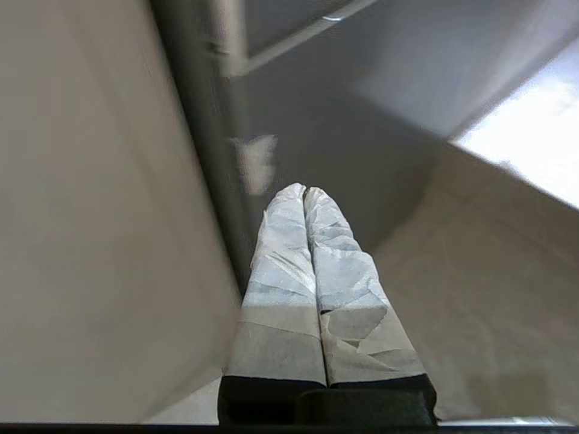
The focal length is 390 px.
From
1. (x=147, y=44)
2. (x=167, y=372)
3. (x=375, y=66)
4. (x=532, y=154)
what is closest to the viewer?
(x=147, y=44)

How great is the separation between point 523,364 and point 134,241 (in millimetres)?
940

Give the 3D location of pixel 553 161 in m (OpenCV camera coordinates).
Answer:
(0.862, -0.181, 1.329)

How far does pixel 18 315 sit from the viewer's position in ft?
1.422

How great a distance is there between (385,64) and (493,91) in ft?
3.307

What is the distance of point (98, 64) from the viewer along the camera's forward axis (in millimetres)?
345

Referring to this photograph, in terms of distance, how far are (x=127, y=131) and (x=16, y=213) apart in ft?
0.441

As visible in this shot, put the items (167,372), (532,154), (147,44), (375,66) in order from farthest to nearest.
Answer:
1. (532,154)
2. (167,372)
3. (375,66)
4. (147,44)

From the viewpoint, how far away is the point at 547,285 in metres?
1.073

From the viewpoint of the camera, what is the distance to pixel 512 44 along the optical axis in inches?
48.82

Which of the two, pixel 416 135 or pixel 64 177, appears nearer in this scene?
pixel 64 177

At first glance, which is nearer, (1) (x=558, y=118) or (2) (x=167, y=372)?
(2) (x=167, y=372)

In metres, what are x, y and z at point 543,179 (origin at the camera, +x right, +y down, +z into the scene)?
(0.801, -0.118, 1.286)

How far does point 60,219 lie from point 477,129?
1.405 metres

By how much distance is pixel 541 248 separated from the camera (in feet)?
3.741

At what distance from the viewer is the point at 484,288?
3.527 feet

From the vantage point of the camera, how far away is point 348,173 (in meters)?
0.707

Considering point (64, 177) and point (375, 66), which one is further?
point (375, 66)

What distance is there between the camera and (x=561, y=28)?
61.27 inches

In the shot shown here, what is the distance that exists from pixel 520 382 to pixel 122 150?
993 mm

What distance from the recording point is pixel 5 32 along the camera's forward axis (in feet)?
0.917

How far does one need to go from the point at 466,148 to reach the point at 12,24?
1.367 meters

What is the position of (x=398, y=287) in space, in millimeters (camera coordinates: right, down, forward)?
(295, 192, 1088)
